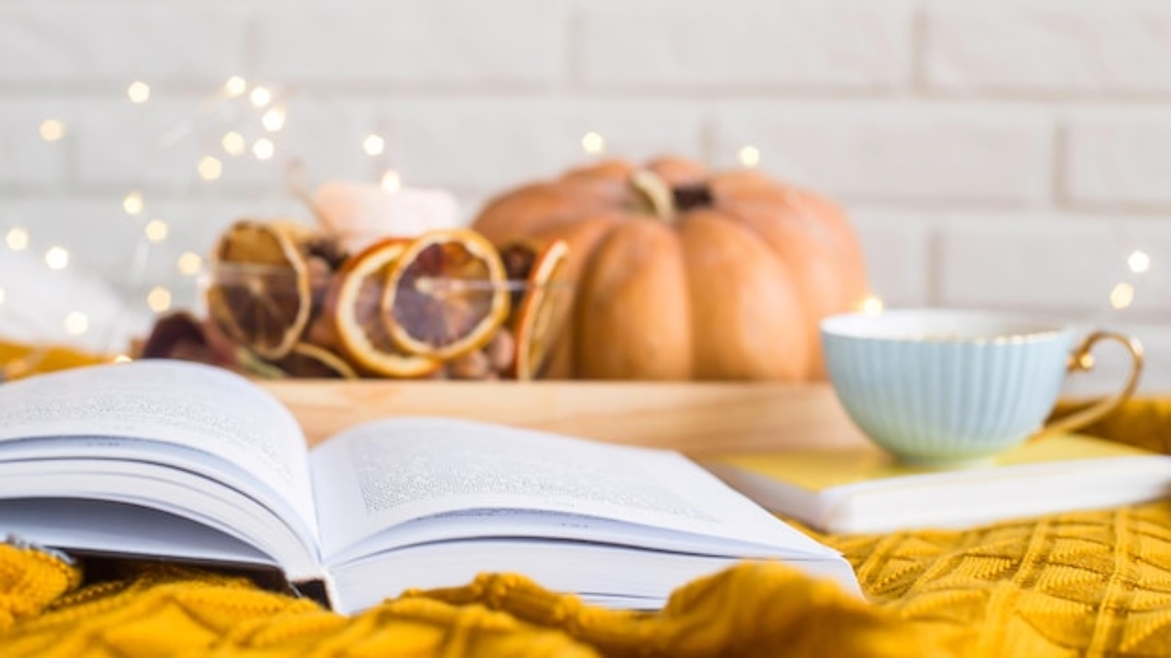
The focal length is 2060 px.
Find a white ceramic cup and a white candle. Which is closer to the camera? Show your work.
White ceramic cup: at (960, 380), depth ≈ 78.2 cm
White candle: at (382, 212), depth ≈ 88.0 cm
Comparison: 78.2 < 88.0
Answer: white ceramic cup
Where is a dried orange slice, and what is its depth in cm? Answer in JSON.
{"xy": [541, 311], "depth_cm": 88.1}
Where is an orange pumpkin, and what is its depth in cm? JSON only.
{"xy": [687, 270], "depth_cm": 94.7}
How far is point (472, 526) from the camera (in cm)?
64.6
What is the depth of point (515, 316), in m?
0.870
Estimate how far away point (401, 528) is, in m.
0.648
